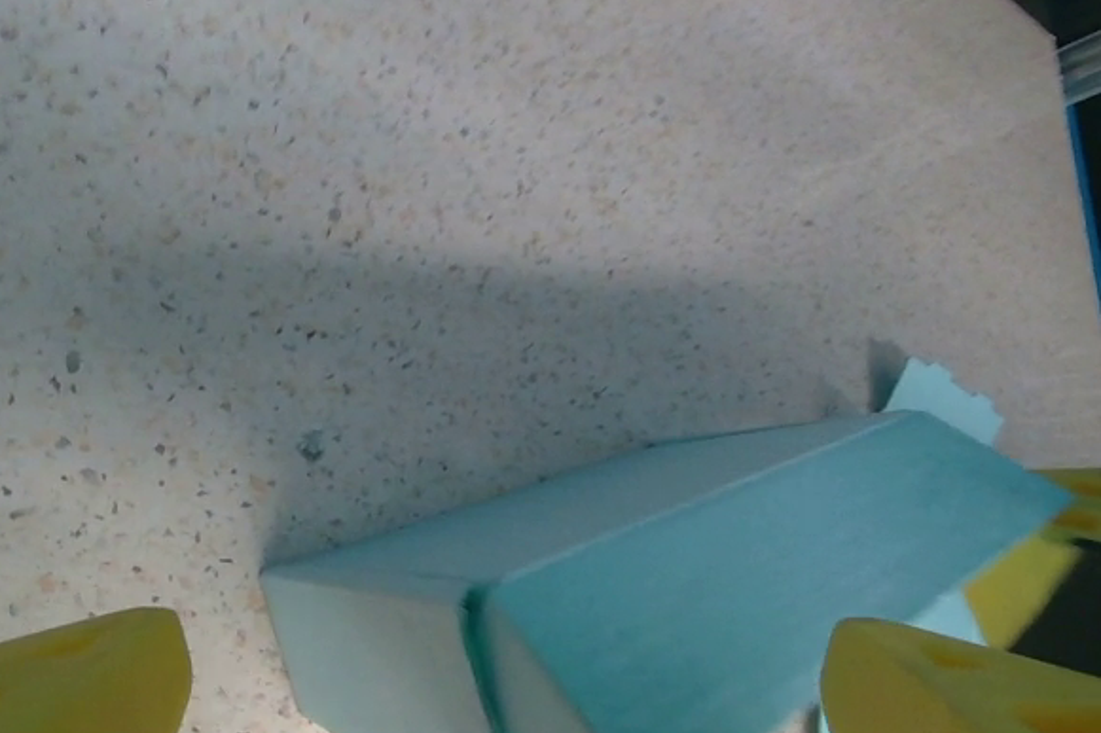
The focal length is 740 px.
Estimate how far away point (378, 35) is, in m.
0.25
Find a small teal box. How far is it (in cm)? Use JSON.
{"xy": [559, 648], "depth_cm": 10.9}
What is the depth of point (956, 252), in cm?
46.2
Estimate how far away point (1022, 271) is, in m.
0.52
